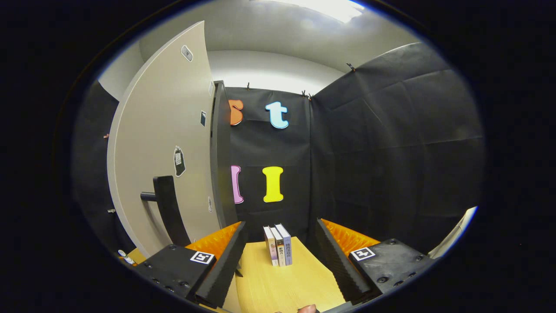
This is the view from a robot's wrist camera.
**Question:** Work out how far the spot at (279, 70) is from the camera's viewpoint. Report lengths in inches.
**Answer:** 51 inches

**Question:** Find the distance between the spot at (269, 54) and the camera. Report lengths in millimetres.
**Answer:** 1230 millimetres

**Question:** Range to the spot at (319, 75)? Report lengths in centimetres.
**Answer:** 146 centimetres

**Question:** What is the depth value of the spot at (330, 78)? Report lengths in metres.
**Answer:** 1.53 metres

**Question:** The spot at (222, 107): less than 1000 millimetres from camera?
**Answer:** yep

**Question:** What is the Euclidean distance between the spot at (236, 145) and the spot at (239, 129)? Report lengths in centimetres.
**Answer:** 15 centimetres

